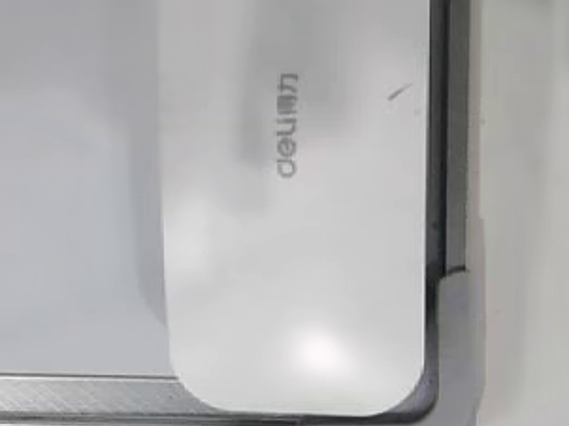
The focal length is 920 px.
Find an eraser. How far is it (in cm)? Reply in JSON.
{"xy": [300, 164], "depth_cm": 20.9}
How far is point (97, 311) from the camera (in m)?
0.257
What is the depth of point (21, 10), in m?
0.250
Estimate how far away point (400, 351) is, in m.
0.215
